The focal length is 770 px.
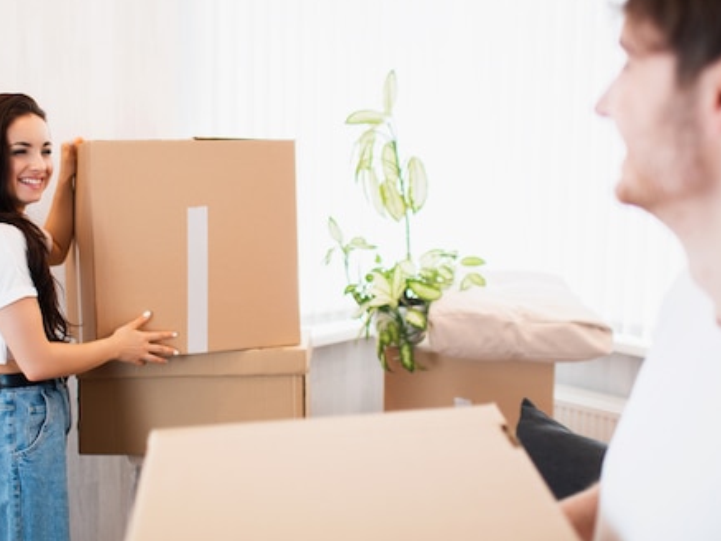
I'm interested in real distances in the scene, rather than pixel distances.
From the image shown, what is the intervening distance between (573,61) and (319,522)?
83.8 inches

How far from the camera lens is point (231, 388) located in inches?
62.5

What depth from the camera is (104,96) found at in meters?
1.98

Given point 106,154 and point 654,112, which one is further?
point 106,154

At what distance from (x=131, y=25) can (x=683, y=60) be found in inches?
65.7

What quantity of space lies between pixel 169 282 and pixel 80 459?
34.8 inches

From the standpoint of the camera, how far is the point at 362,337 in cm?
251

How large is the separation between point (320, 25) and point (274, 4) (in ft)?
0.53

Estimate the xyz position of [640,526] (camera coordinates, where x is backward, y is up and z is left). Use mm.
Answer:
(-695, -226, -247)

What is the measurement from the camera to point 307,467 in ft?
2.12

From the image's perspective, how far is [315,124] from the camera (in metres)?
2.34

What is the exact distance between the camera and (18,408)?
1512 mm

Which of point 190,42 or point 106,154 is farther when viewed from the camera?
point 190,42

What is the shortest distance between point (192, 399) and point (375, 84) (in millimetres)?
1253

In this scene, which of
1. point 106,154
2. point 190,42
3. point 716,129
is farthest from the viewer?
point 190,42

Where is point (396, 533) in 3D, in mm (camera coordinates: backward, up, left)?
(-558, -188, -26)

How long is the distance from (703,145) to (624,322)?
6.12 feet

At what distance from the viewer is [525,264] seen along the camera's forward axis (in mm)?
2588

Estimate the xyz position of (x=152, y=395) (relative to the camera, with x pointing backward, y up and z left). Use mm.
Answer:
(-1583, -256, 429)

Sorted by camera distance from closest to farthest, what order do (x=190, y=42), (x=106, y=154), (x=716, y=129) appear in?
(x=716, y=129) < (x=106, y=154) < (x=190, y=42)

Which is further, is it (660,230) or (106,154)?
(660,230)

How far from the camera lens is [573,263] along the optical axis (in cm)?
250

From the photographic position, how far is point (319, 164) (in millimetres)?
2371
